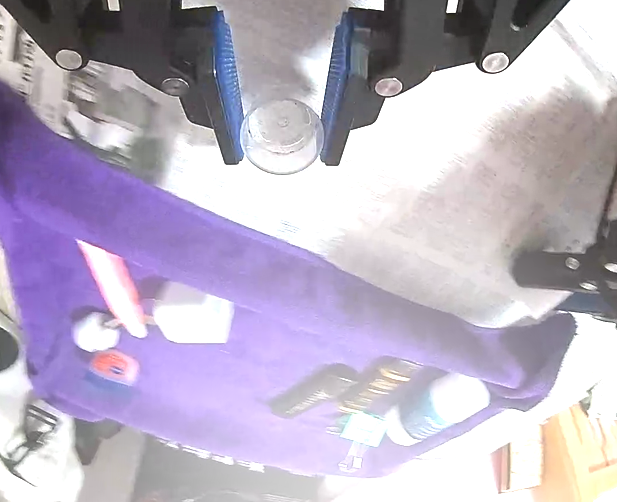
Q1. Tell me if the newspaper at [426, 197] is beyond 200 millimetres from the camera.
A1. no

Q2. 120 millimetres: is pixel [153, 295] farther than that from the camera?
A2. yes

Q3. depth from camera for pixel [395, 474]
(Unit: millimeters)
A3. 352 millimetres

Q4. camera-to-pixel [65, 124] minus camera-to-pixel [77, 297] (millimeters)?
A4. -67 millimetres

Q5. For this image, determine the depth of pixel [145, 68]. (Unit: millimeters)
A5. 66 millimetres

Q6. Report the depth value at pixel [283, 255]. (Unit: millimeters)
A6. 160 millimetres

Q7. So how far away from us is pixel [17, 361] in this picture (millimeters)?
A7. 208 millimetres

